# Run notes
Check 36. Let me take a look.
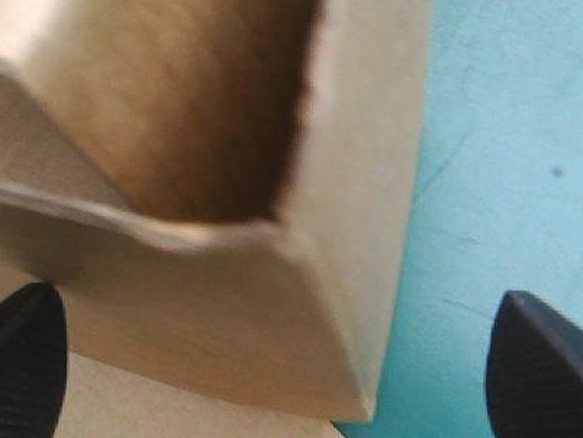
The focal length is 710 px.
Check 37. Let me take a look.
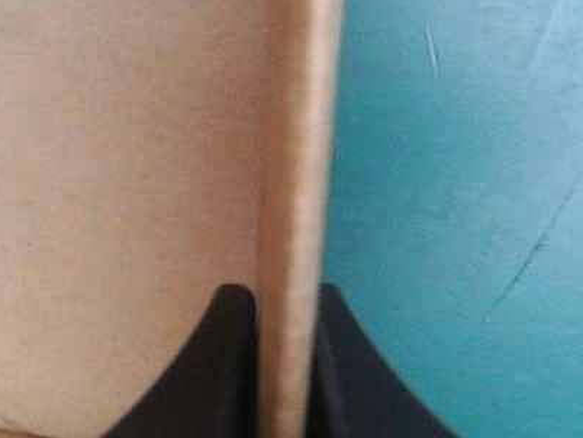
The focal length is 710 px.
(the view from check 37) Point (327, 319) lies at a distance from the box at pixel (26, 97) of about 0.101 m.
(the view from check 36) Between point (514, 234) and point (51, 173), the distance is 0.167 m.
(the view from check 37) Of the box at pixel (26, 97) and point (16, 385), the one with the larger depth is point (16, 385).
